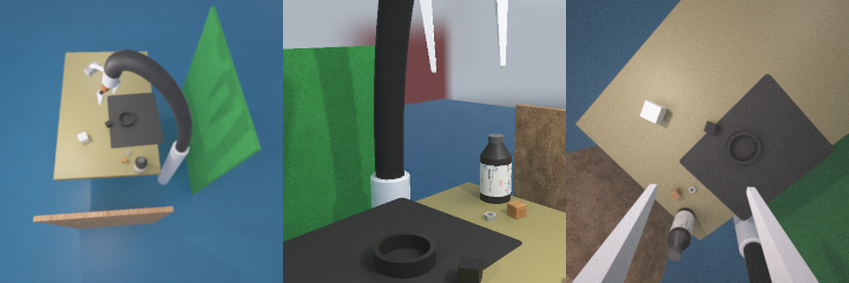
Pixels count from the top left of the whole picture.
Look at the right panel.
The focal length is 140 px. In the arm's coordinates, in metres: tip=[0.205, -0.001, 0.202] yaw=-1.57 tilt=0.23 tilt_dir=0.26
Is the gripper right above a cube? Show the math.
Cube: pixel (710, 127)
Going straight down, the gripper lands at: (710, 135)
Error right in the picture ≈ -0.002 m
Error up in the picture ≈ 0.026 m
Picture right, in the arm's axes = (cos(yaw), sin(yaw)) = (cos(-1.57), sin(-1.57)) = (0.001, -1.000)
Picture up, in the arm's axes = (-sin(yaw), cos(yaw)) = (1.000, 0.001)
Move = error right × picture right + error up × picture up = -0.002 × (0.001, -1.000) + 0.026 × (1.000, 0.001) = (0.026, 0.002) m
New position = tip + move = (0.205, -0.001) + (0.026, 0.002) = (0.231, 0.001) m
Distance to move = √(0.026² + 0.002²) = 0.026 m
Lined up (within 0.02 m)? 0.026 ≥ 0.02, so no
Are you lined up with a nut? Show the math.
Nut: pixel (692, 190)
Going straight down, the gripper lands at: (710, 135)
Error right in the picture ≈ -0.049 m
Error up in the picture ≈ -0.177 m
Picture right, in the arm's axes = (cos(yaw), sin(yaw)) = (cos(-1.57), sin(-1.57)) = (0.001, -1.000)
Picture up, in the arm's axes = (-sin(yaw), cos(yaw)) = (1.000, 0.001)
Move = error right × picture right + error up × picture up = -0.049 × (0.001, -1.000) + (-0.177) × (1.000, 0.001) = (-0.177, 0.049) m
New position = tip + move = (0.205, -0.001) + (-0.177, 0.049) = (0.028, 0.048) m
Distance to move = √((-0.177)² + 0.049²) = 0.184 m
Lined up (within 0.02 m)? 0.184 ≥ 0.02, so no
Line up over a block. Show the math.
Block: pixel (676, 193)
Going straight down, the gripper lands at: (710, 135)
Error right in the picture ≈ -0.096 m
Error up in the picture ≈ -0.177 m
Picture right, in the arm's axes = (cos(yaw), sin(yaw)) = (cos(-1.57), sin(-1.57)) = (0.001, -1.000)
Picture up, in the arm's axes = (-sin(yaw), cos(yaw)) = (1.000, 0.001)
Move = error right × picture right + error up × picture up = -0.096 × (0.001, -1.000) + (-0.177) × (1.000, 0.001) = (-0.177, 0.096) m
New position = tip + move = (0.205, -0.001) + (-0.177, 0.096) = (0.028, 0.095) m
Distance to move = √((-0.177)² + 0.096²) = 0.201 m
Lined up before moving (within 0.02 m)? 0.201 ≥ 0.02, so no
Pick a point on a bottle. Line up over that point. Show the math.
Bottle: pixel (680, 232)
Going straight down, the gripper lands at: (710, 135)
Error right in the picture ≈ -0.065 m
Error up in the picture ≈ -0.244 m
Picture right, in the arm's axes = (cos(yaw), sin(yaw)) = (cos(-1.57), sin(-1.57)) = (0.001, -1.000)
Picture up, in the arm's axes = (-sin(yaw), cos(yaw)) = (1.000, 0.001)
Move = error right × picture right + error up × picture up = -0.065 × (0.001, -1.000) + (-0.244) × (1.000, 0.001) = (-0.244, 0.065) m
New position = tip + move = (0.205, -0.001) + (-0.244, 0.065) = (-0.039, 0.064) m
Distance to move = √((-0.244)² + 0.065²) = 0.253 m
Lined up before moving (within 0.02 m)? 0.253 ≥ 0.02, so no
